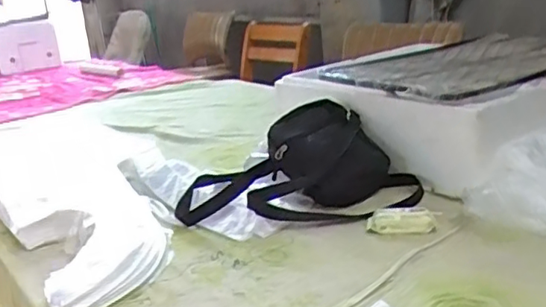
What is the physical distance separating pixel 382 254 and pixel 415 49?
0.504m

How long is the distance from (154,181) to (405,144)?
1.515 ft

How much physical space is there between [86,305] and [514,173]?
2.017 ft

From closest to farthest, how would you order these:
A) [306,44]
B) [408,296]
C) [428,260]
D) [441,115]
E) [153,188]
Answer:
[408,296] → [428,260] → [441,115] → [153,188] → [306,44]

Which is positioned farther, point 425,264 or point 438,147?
point 438,147

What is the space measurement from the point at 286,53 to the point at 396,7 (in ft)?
1.890

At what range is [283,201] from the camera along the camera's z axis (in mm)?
905

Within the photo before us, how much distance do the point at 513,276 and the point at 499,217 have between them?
0.111 metres

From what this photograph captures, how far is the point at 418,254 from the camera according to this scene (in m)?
0.755

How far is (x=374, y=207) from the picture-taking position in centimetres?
87.7

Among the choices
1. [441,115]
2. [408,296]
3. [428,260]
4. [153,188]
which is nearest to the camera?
[408,296]

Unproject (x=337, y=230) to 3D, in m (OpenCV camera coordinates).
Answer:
(0.093, 0.112, 0.835)

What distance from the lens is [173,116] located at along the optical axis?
156.2cm

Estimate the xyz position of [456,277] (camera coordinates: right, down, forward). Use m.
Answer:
(0.220, 0.148, 0.689)

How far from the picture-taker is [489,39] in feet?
3.967

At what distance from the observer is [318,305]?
667 mm

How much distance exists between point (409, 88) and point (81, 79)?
147.1cm

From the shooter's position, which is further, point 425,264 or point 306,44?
point 306,44

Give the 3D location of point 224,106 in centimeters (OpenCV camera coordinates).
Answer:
(-12.6, -12.0, 148.6)

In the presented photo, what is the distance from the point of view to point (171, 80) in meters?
1.840

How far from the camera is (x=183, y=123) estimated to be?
1.543m

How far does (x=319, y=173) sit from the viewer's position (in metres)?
0.920
